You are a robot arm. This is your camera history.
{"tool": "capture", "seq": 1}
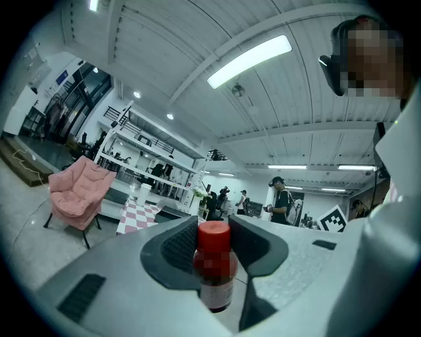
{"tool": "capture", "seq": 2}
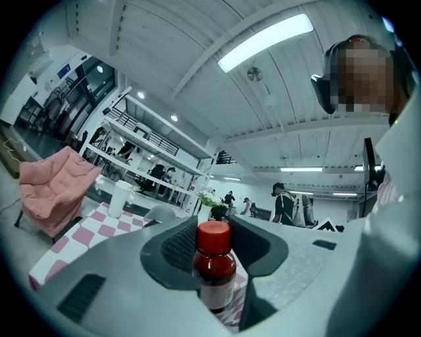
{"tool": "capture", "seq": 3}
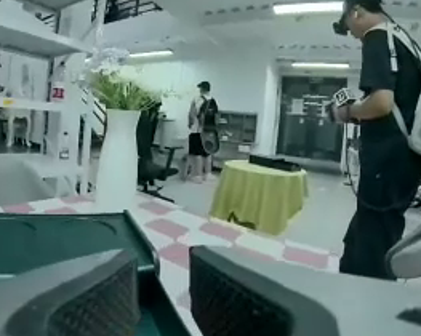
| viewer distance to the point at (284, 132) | 16.6 ft. |
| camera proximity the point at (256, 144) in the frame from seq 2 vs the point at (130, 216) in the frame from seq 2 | The point at (130, 216) in the frame from seq 2. |
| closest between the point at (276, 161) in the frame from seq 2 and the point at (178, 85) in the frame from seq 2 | The point at (178, 85) in the frame from seq 2. |
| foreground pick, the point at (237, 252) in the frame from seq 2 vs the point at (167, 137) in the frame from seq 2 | The point at (237, 252) in the frame from seq 2. |
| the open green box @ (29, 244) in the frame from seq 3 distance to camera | 0.7 ft. |
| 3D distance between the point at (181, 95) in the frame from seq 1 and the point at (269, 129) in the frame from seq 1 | 7.4 ft. |
